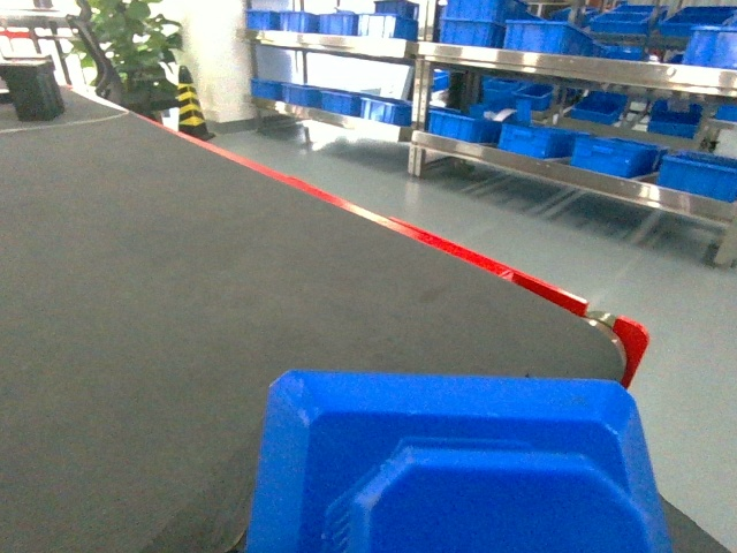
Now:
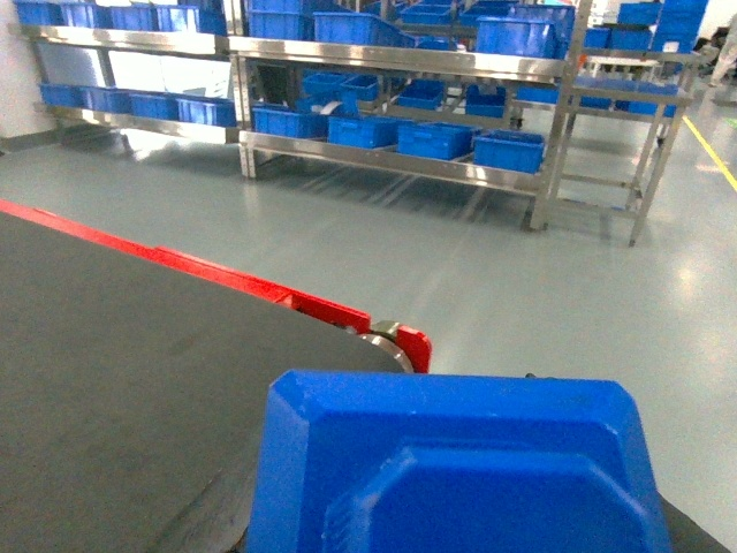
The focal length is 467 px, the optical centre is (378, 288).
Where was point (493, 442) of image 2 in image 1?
on the gripper
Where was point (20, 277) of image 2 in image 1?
[293, 226]
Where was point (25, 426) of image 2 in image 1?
[327, 331]
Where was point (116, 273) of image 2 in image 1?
[364, 233]
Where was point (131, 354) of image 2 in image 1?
[390, 295]
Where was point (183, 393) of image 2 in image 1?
[437, 331]
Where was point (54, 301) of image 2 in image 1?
[323, 247]
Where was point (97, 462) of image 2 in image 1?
[384, 366]
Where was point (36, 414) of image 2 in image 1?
[332, 324]
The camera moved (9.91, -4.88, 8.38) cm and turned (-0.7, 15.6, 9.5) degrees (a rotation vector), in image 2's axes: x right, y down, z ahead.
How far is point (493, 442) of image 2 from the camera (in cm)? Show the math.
In image 1: it moves with the camera, so can't triangulate
Depth by eye ≈ 6.7 cm
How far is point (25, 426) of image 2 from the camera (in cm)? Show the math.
In image 1: (327, 331)
Lens distortion: small
Without the rotation = (327, 331) rotated by (0.7, -15.6, -9.5) degrees = (200, 347)
Parallax in x = 200 - 25 = 175 px
Pixels from centre = 200 - 378 = -178 px
Depth = (focal length · move right - pixels from centre · move ahead) / parallax = (467 · 9.91 - (-178) · 8.38) / 175 = (4627.97 - (-1491.64)) / 175 = 6119.61 / 175 = 35.0 cm
